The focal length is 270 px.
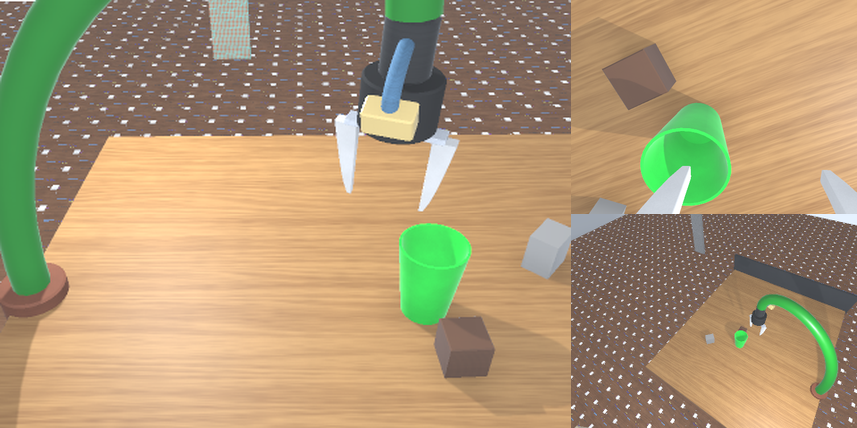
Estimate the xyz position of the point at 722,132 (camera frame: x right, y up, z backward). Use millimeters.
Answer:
(9, -28, -289)

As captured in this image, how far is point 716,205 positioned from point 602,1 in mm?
304

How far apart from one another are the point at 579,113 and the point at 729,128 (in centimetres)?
19.4

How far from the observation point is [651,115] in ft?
1.167

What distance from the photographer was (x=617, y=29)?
0.322 meters

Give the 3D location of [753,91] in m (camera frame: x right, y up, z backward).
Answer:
(0.051, 0.019, -0.337)

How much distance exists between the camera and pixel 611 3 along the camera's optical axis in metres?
0.314

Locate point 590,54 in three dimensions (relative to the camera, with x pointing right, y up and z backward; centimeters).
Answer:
(-14.5, 6.2, -33.4)

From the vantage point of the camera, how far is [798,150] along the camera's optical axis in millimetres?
361

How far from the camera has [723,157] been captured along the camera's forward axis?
0.939 feet

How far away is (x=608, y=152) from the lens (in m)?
0.377

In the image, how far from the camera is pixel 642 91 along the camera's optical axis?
293 mm

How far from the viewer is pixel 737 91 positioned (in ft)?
1.110

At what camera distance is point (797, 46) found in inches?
12.43

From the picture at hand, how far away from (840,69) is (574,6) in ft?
1.034

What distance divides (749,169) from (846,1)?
0.793 ft
